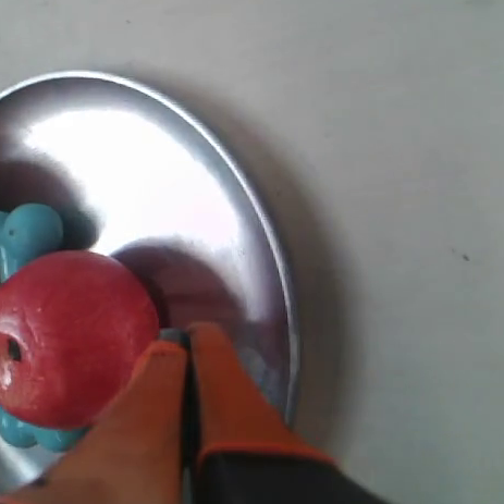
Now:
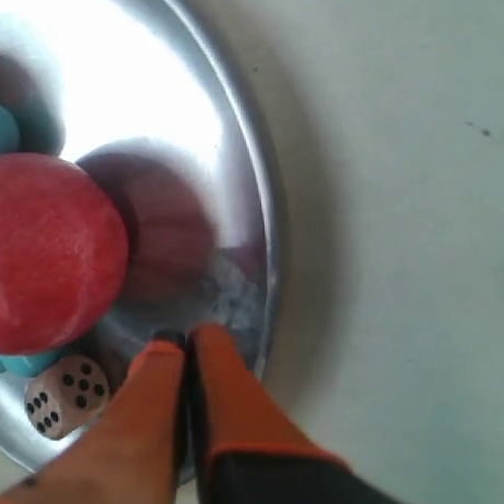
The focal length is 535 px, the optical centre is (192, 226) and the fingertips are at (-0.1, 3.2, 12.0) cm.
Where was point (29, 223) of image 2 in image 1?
[89, 313]
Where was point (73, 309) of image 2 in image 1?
[119, 389]
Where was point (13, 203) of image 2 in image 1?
[76, 295]
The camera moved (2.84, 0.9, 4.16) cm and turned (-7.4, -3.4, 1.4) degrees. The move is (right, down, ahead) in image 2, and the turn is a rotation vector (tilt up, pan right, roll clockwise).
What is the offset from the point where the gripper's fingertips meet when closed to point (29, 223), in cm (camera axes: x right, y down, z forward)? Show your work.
Same point in image 1: (89, 313)
Lens distortion: small
Without the rotation = (89, 313) rotated by (7.4, 3.4, -1.4) degrees = (124, 245)
Parallax in x = 124 - 29 = 95 px
Pixels from centre = 124 - 192 = -68 px
Depth = (focal length * move right - pixels from centre * move ahead) / parallax = (535 * 2.84 - (-68) * 4.16) / 95 = (1519.4 - (-282.88)) / 95 = 1802.28 / 95 = 19.0 cm
Right of the camera = (x - centre x) * depth / focal length = (29 - 192) * 19.0 / 535 = -5.8 cm
Down from the camera = (y - centre y) * depth / focal length = (223 - 226) * 19.0 / 535 = -0.1 cm
From the fingertips = (right, down, depth) - fingertips = (-5.8, -0.1, 19.0) - (-0.1, 3.2, 12.0) = (-5.7, -3.3, 7.0) cm
Between the fingers? no
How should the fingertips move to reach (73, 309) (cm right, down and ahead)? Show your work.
Same point in image 1: (119, 389)
Lens distortion: small
Without the rotation = (119, 389) rotated by (7.4, 3.4, -1.4) degrees = (156, 316)
Parallax in x = 156 - 73 = 83 px
Pixels from centre = 156 - 192 = -36 px
Depth = (focal length * move right - pixels from centre * move ahead) / parallax = (535 * 2.84 - (-36) * 4.16) / 83 = (1519.4 - (-149.76)) / 83 = 1669.16 / 83 = 20.1 cm
Right of the camera = (x - centre x) * depth / focal length = (73 - 192) * 20.1 / 535 = -4.5 cm
Down from the camera = (y - centre y) * depth / focal length = (309 - 226) * 20.1 / 535 = 3.1 cm
From the fingertips = (right, down, depth) - fingertips = (-4.5, 3.1, 20.1) - (-0.1, 3.2, 12.0) = (-4.4, -0.1, 8.1) cm
Between the fingers? no
